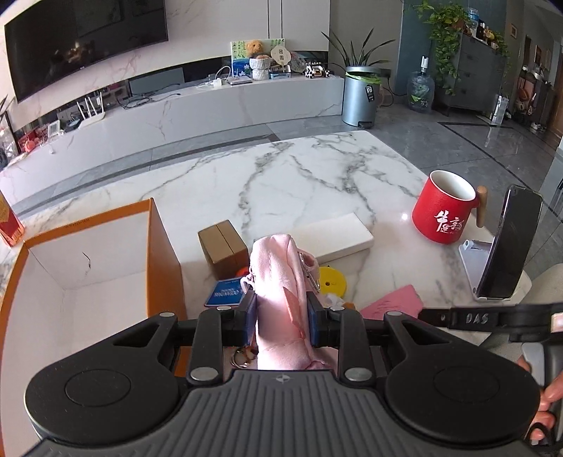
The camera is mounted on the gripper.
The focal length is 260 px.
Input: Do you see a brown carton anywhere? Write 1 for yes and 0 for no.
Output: 1
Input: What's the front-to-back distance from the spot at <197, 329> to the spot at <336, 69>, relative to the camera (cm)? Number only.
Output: 167.8
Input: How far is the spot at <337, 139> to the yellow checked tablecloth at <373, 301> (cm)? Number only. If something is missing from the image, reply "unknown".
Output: unknown
